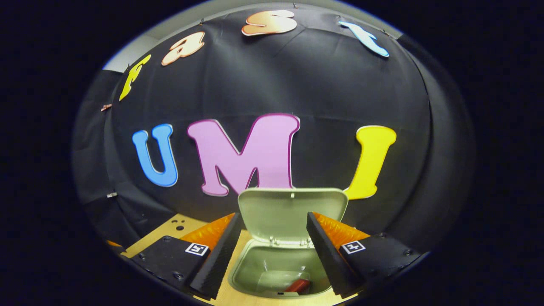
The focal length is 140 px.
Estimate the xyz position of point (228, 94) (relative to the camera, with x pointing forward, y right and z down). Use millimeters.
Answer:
(340, -125, -209)

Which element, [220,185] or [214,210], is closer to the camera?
[220,185]

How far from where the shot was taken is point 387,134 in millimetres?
313

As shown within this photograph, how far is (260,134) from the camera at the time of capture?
1.210 ft

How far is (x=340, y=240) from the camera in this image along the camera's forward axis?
77mm

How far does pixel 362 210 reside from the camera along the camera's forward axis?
0.445 metres

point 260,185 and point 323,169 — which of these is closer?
point 323,169

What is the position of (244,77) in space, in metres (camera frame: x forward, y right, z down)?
(0.321, -0.078, -0.258)

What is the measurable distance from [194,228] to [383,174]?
3.133 ft

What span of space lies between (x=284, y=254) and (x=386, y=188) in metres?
0.459

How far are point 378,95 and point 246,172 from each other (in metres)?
0.506

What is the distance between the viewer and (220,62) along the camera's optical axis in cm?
30.4

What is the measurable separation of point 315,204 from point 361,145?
0.885 feet

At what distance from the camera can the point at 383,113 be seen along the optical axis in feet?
0.972

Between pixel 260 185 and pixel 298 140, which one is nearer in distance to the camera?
pixel 298 140

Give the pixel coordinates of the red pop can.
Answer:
[298,286]

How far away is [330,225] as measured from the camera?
105 mm

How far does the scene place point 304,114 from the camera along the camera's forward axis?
0.340 m
